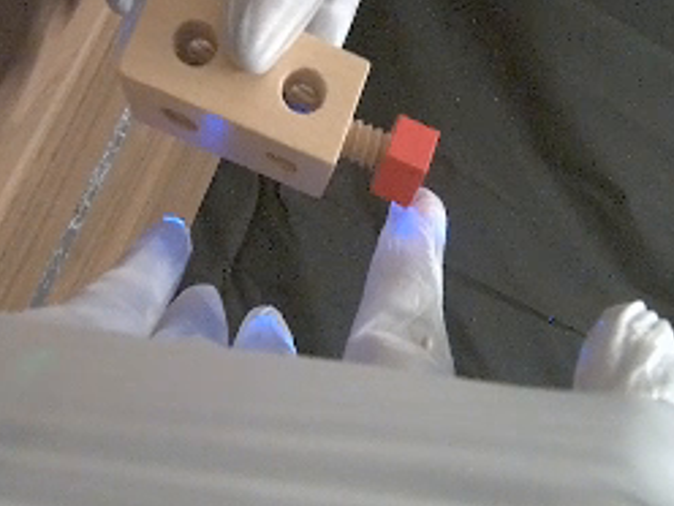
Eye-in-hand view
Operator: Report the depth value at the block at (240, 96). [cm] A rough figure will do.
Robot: 16 cm
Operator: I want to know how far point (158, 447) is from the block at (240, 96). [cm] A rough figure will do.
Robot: 11 cm
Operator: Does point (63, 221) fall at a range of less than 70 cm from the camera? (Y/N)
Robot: Y
